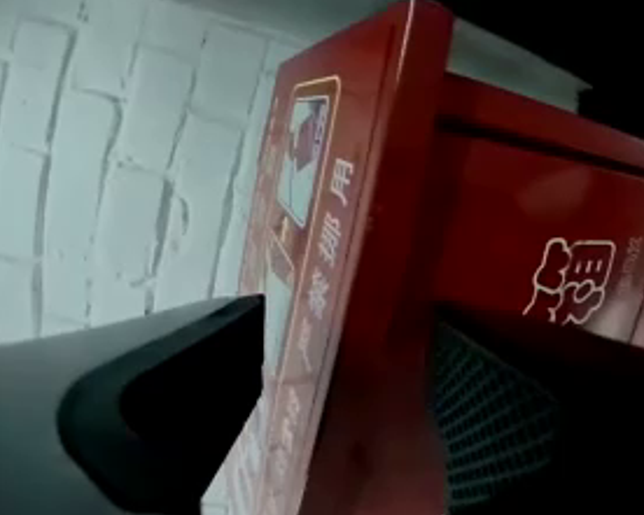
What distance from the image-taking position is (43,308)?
1.160ft

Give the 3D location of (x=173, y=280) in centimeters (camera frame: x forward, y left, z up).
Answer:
(37.7, 15.8, -3.0)

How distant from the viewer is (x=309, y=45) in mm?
302

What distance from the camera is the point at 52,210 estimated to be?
0.316 meters

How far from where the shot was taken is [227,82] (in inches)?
12.16

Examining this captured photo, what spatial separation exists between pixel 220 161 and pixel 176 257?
0.112 meters

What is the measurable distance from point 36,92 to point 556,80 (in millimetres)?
622

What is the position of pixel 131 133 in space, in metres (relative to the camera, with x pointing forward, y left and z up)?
(0.307, 0.188, 0.109)

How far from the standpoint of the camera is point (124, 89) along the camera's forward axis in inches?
11.31

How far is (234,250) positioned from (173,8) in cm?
25.6

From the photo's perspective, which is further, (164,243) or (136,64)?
(164,243)

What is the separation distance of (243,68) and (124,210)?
188mm

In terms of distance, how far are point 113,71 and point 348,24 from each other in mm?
240

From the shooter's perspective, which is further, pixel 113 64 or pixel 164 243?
pixel 164 243

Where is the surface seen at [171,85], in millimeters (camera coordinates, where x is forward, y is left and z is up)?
(297, 150, 157)

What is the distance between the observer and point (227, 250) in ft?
1.247

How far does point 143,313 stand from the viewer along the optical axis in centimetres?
38.4

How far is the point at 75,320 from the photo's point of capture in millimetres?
368

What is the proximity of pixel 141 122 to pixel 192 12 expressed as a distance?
11.8 centimetres

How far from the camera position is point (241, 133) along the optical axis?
33.4cm
